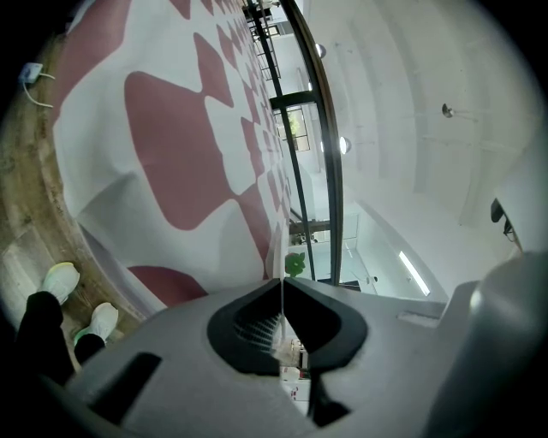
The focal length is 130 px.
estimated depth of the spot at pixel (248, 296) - 7.7 cm
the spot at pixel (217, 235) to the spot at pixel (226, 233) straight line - 1.1 cm
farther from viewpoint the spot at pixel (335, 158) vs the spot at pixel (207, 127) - The spot at pixel (335, 158)
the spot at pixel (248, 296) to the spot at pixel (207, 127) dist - 12.9 cm
